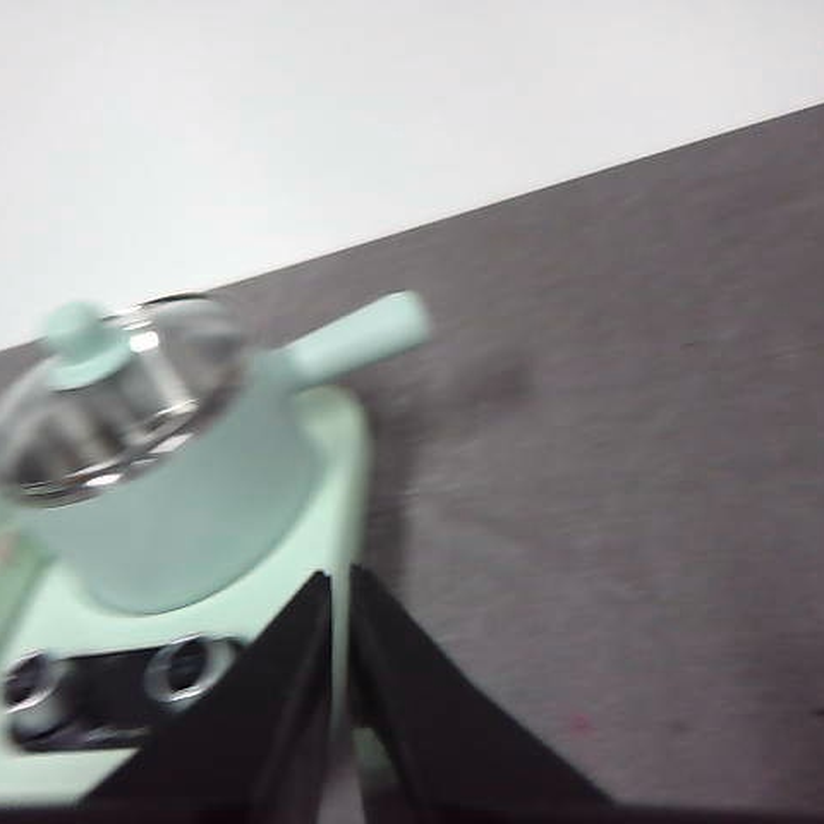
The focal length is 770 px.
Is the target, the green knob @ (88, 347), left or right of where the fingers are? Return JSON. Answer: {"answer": "left"}
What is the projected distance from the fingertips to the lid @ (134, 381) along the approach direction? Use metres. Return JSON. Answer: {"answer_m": 0.270}
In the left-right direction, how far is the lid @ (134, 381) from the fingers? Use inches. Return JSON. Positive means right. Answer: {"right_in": -4.1}
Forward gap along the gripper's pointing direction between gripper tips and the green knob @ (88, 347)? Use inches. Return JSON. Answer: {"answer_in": 10.0}
